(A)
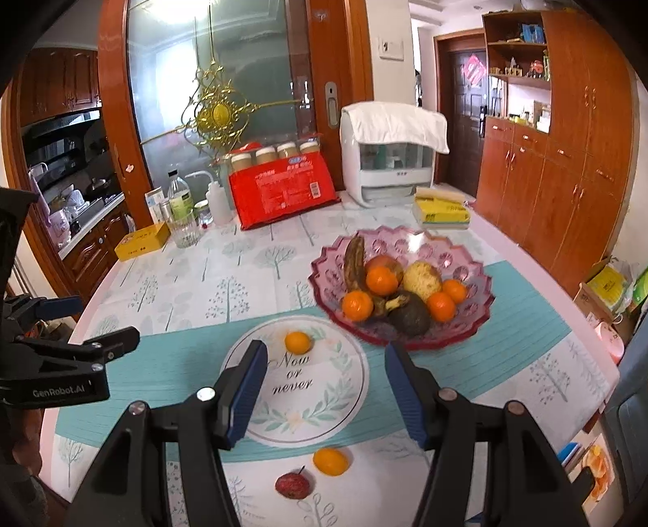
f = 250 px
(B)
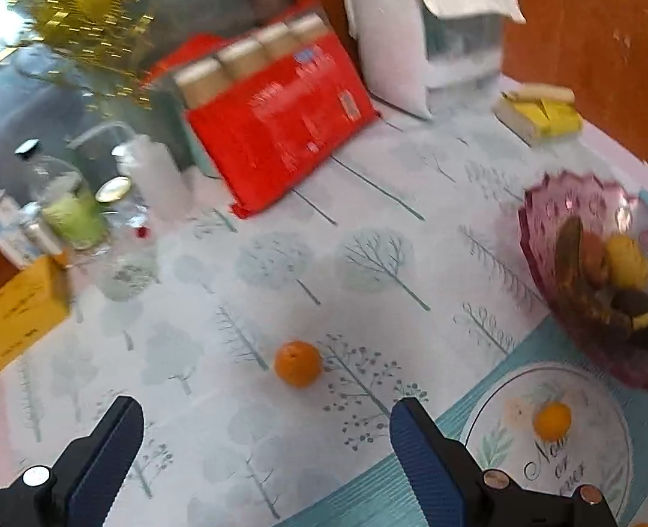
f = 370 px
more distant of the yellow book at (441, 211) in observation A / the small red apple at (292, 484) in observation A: the yellow book
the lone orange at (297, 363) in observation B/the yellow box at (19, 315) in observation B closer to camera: the lone orange
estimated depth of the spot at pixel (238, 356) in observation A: 33 centimetres
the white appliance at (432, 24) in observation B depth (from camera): 44 centimetres
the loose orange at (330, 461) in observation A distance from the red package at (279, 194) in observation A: 60 centimetres
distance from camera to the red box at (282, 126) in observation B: 44 centimetres
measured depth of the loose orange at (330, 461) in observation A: 19 centimetres
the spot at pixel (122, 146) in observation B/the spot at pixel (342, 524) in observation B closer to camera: the spot at pixel (342, 524) in observation B
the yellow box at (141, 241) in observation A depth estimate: 61 centimetres
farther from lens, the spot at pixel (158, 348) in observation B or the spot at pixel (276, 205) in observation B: the spot at pixel (276, 205) in observation B
